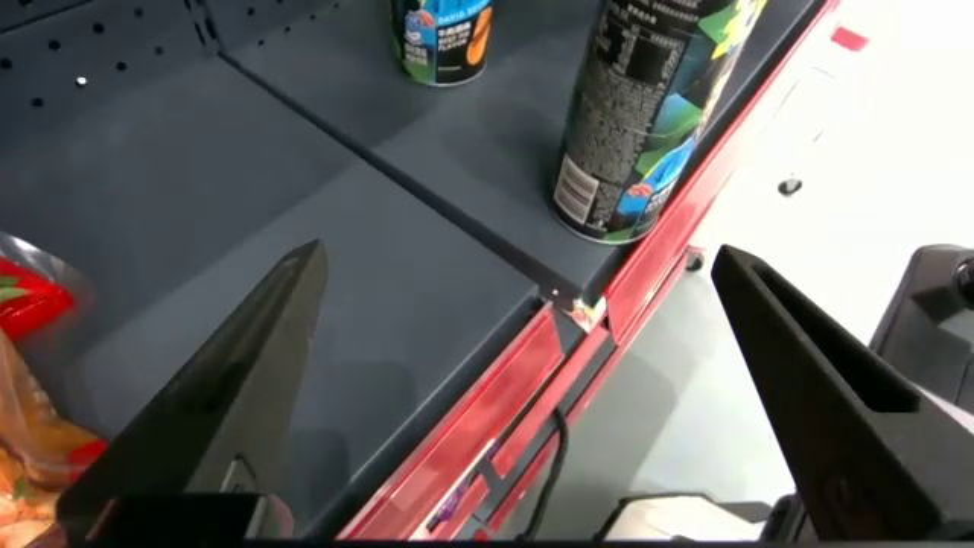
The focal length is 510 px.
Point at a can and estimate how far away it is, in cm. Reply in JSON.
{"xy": [664, 44], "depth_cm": 19.6}
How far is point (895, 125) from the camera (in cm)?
169.0
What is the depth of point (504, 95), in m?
0.35
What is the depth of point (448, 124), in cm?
33.2
